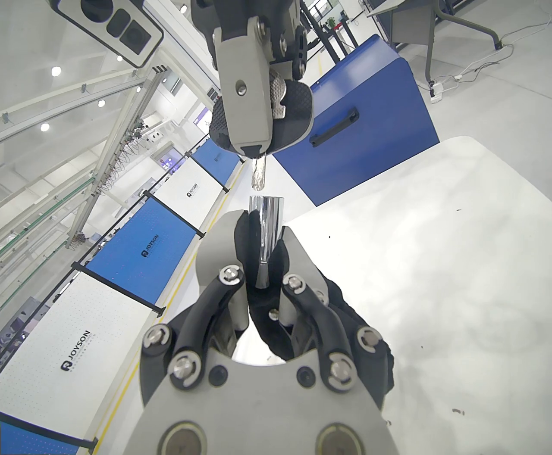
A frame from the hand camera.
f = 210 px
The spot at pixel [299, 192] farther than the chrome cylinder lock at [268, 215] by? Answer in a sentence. Along the depth axis, the spot at pixel [299, 192] lies beyond the chrome cylinder lock at [268, 215] by 2.08 metres.
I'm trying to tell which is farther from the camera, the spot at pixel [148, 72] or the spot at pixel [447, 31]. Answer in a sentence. Seen from the camera, of the spot at pixel [148, 72] and the spot at pixel [447, 31] the further one is the spot at pixel [148, 72].
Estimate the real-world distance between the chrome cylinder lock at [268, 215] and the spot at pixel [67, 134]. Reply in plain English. Straight-line distance, the chrome cylinder lock at [268, 215] to the spot at pixel [67, 134]: 5.91 metres.
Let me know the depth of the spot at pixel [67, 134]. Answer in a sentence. The camera is separated from the spot at pixel [67, 134] by 3.94 metres.
